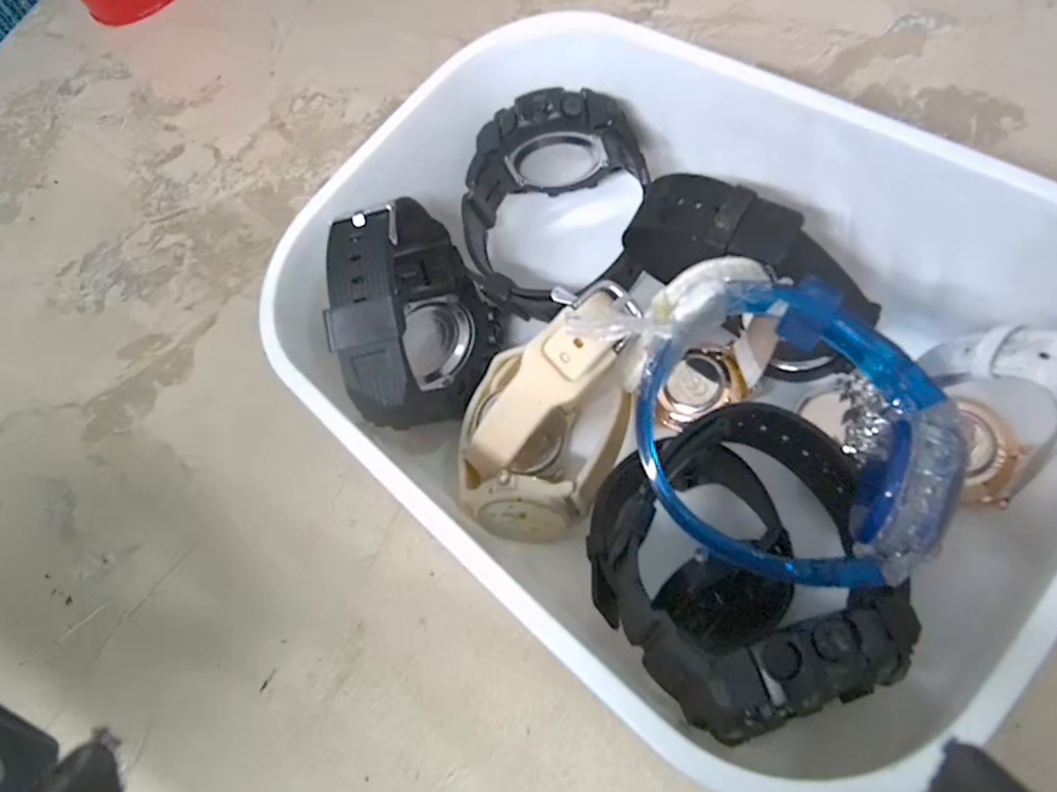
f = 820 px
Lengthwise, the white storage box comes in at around 256 millimetres.
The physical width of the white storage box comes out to 168 millimetres.
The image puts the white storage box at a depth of 239 millimetres.
